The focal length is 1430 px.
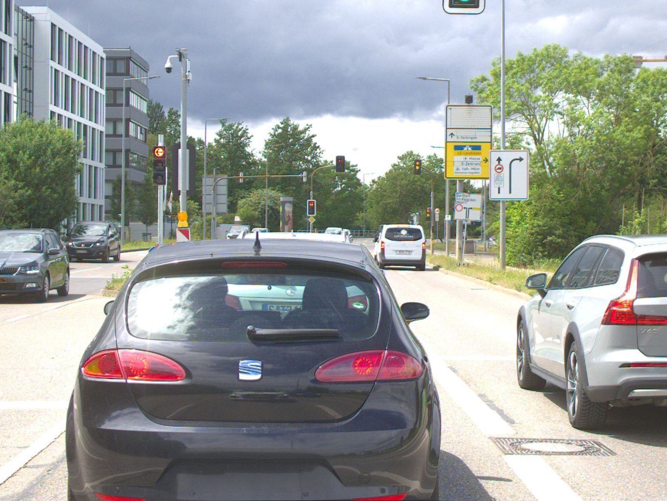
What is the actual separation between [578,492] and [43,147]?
53602mm

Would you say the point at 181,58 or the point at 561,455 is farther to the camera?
the point at 181,58

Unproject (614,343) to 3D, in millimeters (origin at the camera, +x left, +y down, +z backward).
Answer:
(-1973, 646, -10054)

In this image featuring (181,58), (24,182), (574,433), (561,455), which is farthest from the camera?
(24,182)

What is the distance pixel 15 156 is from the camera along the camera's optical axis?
59578 millimetres

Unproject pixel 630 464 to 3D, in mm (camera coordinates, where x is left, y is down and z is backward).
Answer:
(-1955, 1397, -9430)

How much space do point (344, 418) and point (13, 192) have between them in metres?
49.6

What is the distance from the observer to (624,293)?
1032cm

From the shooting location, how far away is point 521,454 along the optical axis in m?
9.79

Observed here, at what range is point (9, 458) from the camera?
373 inches

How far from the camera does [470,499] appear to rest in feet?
26.6

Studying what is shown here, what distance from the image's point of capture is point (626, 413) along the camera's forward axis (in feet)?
35.4

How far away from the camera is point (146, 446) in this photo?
610 cm

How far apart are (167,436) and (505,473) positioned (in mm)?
3394

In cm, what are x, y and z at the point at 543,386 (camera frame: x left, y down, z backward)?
(-198, 127, -1346)

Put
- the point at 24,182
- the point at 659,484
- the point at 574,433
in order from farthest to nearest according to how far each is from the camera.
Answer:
the point at 24,182, the point at 574,433, the point at 659,484

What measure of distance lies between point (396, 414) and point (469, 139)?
61.8 metres

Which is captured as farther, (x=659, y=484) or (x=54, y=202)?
(x=54, y=202)

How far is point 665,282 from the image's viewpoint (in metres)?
10.0

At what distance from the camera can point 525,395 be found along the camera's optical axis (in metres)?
13.2

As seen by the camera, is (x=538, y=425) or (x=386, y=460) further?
(x=538, y=425)

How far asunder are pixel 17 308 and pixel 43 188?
33893mm

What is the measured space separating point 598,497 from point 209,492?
2.97 m
